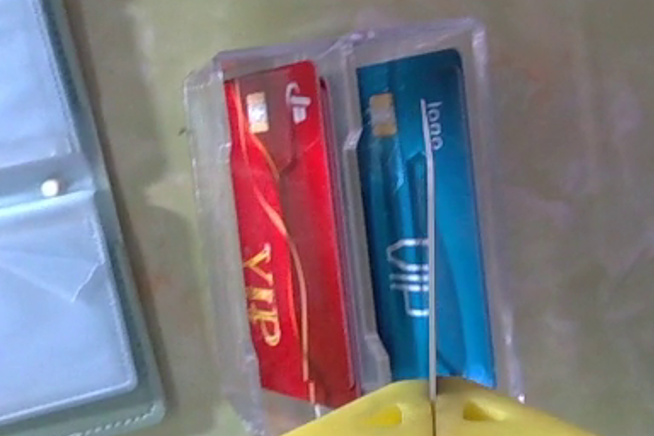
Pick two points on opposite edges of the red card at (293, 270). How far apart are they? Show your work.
Actual size ≈ 9.0 cm
Endpoints: (271, 70), (308, 400)
Apparent size = √((308 - 271)² + (400 - 70)²) = 332 px
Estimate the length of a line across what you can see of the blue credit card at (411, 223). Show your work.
Actual size ≈ 2.8 cm
Endpoints: (369, 228), (477, 217)
Apparent size = √((477 - 369)² + (228 - 217)²) = 109 px
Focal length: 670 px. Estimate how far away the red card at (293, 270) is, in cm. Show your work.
Depth = focal length × actual size / apparent size = 670 × 9.0 / 332 = 18.2 cm
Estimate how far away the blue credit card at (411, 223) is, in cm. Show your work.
Depth = focal length × actual size / apparent size = 670 × 2.8 / 109 = 17.2 cm
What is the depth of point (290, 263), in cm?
17.9
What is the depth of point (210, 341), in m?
0.21
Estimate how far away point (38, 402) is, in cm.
19.9
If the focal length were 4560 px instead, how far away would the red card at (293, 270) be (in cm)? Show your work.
Depth = focal length × actual size / apparent size = 4560 × 9.0 / 332 = 123.6 cm
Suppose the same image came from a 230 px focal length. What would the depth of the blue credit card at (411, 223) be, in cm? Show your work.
Depth = focal length × actual size / apparent size = 230 × 2.8 / 109 = 5.9 cm
